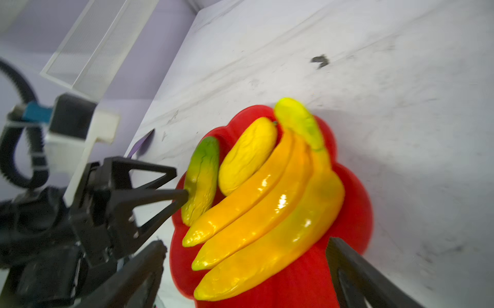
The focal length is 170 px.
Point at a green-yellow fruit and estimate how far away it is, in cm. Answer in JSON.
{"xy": [201, 176], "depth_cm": 23.7}
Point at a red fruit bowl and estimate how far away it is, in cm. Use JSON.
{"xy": [301, 287], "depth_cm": 17.3}
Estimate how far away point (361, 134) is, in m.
0.211
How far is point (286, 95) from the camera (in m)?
0.293
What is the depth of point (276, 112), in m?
0.146
